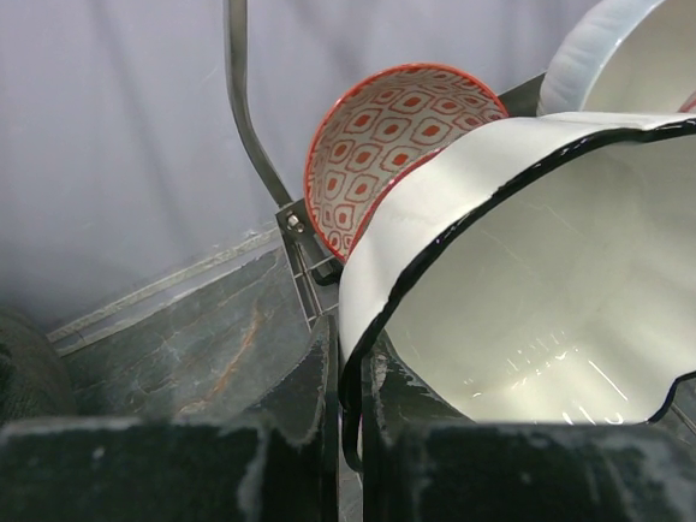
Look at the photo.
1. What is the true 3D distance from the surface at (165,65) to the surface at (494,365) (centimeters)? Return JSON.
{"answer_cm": 27.3}
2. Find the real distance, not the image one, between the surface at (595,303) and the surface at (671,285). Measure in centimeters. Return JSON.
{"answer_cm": 2.6}
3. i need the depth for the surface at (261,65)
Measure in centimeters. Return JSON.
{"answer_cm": 31.8}
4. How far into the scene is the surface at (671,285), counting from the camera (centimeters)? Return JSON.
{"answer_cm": 15.8}
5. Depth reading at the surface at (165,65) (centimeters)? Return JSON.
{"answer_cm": 30.6}
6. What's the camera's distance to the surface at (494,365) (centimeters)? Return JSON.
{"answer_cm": 18.0}
